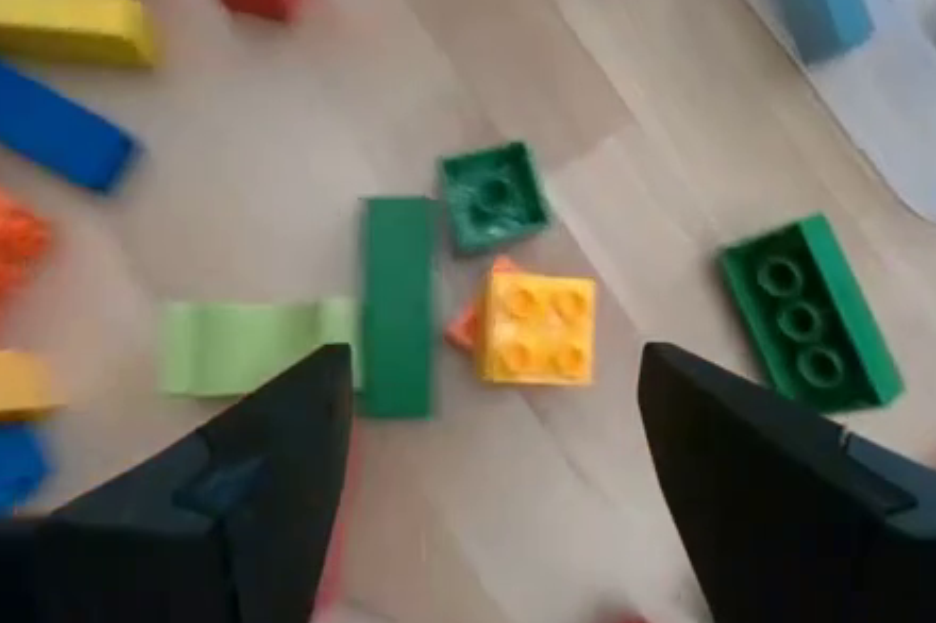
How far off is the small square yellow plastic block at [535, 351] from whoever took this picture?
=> 8.1 in
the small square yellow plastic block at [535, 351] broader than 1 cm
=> yes
